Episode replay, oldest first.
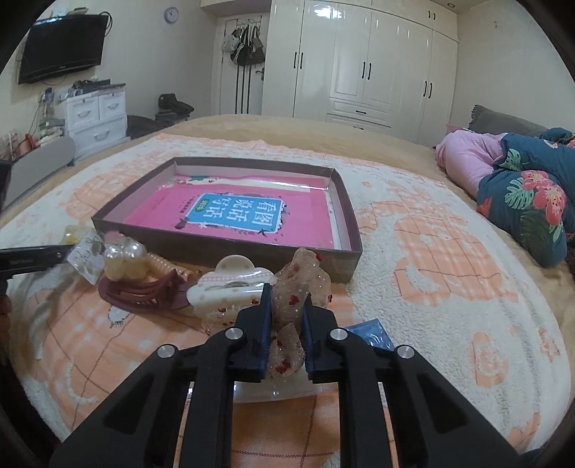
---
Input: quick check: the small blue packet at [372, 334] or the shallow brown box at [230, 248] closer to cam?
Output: the small blue packet
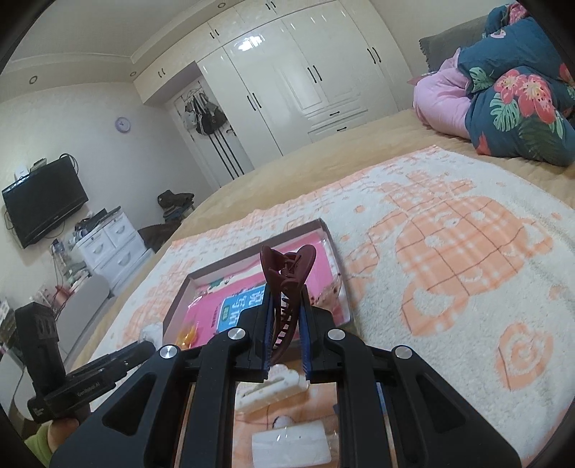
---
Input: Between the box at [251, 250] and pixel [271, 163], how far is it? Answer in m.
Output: 1.320 metres
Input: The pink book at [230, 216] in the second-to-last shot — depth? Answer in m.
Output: 0.274 metres
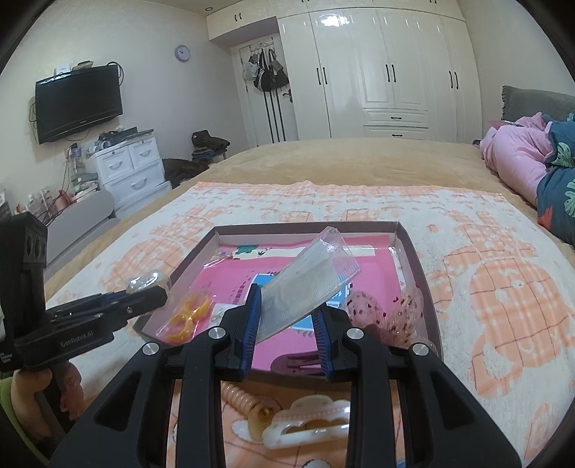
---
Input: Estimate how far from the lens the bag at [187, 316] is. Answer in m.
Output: 0.226 metres
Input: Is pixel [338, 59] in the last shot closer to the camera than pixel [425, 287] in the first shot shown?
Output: no
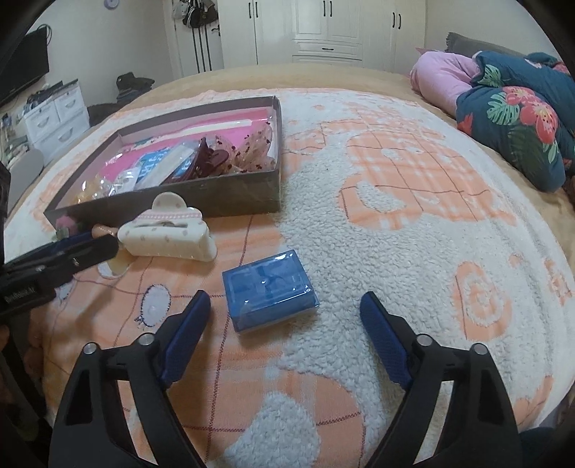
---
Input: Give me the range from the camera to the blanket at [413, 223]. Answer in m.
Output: 0.154 metres
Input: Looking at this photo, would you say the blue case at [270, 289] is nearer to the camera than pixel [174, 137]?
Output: yes
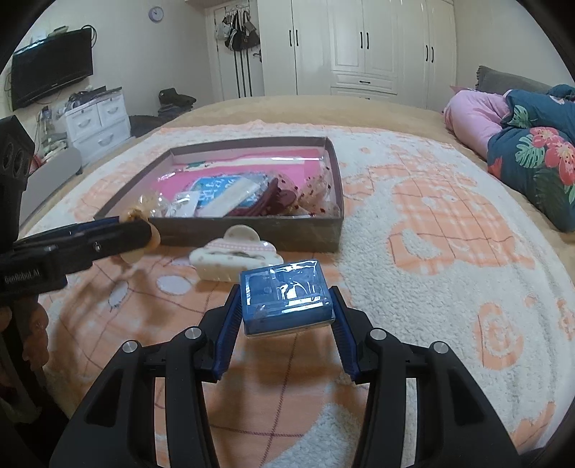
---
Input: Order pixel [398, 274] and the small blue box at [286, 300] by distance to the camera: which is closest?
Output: the small blue box at [286, 300]
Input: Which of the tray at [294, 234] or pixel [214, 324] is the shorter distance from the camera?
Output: pixel [214, 324]
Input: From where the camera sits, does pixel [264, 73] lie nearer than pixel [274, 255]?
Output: no
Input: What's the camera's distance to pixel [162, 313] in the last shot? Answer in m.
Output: 0.149 metres
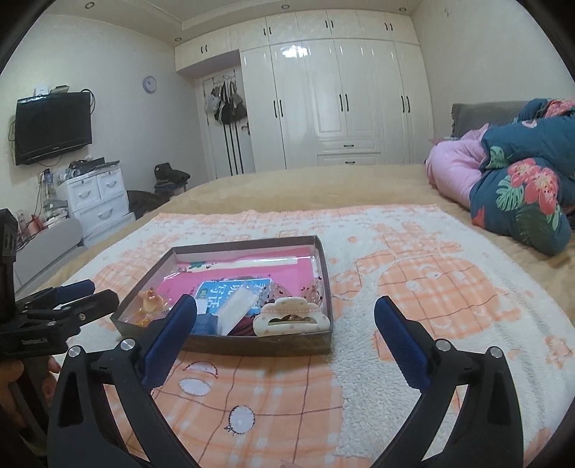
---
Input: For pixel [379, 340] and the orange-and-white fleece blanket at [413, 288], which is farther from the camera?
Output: the orange-and-white fleece blanket at [413, 288]
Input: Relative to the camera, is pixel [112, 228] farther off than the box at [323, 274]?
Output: yes
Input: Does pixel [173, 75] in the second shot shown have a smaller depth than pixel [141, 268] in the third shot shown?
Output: no
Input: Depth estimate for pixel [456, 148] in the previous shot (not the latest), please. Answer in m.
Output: 0.476 metres
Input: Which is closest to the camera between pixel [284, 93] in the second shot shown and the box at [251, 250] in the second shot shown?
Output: the box at [251, 250] in the second shot shown
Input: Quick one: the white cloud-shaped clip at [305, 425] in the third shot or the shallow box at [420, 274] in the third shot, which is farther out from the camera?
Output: the shallow box
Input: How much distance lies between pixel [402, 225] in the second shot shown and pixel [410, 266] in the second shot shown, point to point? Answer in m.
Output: 0.090 metres
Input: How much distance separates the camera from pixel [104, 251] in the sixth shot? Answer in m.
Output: 0.526 metres
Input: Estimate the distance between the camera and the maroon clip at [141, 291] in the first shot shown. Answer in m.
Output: 0.152 metres
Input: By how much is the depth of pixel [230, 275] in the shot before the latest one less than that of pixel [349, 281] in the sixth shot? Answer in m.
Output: 0.156 metres
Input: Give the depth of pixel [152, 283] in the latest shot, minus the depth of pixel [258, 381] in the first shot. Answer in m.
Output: 0.280 metres
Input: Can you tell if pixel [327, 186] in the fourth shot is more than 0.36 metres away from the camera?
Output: no
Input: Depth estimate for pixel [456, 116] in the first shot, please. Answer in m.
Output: 1.752 metres
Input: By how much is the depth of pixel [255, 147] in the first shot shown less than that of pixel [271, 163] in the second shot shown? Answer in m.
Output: 1.046 metres
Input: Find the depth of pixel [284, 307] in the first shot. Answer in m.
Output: 0.105 metres
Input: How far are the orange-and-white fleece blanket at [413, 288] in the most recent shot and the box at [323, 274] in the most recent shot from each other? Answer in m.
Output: 0.137 metres
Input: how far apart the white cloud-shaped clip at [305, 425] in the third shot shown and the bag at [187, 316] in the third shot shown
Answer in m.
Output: 0.175 metres
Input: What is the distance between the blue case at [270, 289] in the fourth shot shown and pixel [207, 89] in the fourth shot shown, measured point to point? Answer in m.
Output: 0.752 metres
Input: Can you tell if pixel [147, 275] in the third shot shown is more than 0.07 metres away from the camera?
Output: yes
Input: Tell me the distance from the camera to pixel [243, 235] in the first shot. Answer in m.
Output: 0.247 metres
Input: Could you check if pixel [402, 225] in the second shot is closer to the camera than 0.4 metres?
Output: yes
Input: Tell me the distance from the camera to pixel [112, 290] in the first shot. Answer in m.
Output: 0.152 metres
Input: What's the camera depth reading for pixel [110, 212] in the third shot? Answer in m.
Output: 1.064 metres
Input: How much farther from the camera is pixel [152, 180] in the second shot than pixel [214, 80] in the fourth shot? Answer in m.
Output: 1.506 metres
